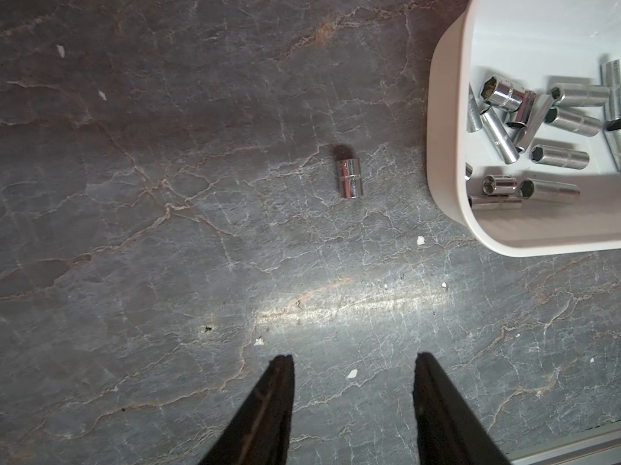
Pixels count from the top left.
Which sideways direction should the gripper take to stay clear of the slim socket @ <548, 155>?
[a] right
[b] left

[b]

Given a maximum fingertip travel of 100 mm, is the white storage box @ <560, 13> out of reach of the gripper?
[a] Yes
[b] No

[a]

Picture-wise, is the white storage box @ <560, 13> up or down from the slim socket?
[a] up
[b] down

[a]

